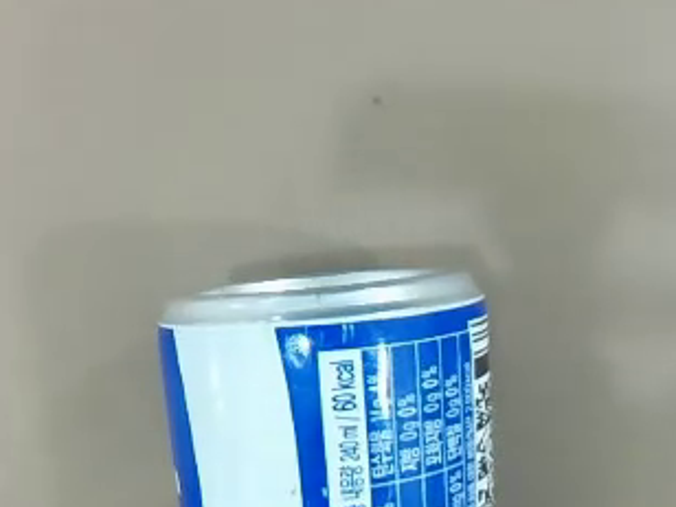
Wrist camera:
20cm — is the spot at pixel [422, 361] closer than that to the camera? Write 1 for yes and 0 for no. 1
34cm — is the spot at pixel [325, 113] closer than that to the camera? Write 1 for yes and 0 for no. 1
9cm — is the spot at pixel [145, 36] closer than that to the camera? Write 1 for yes and 0 for no. 0
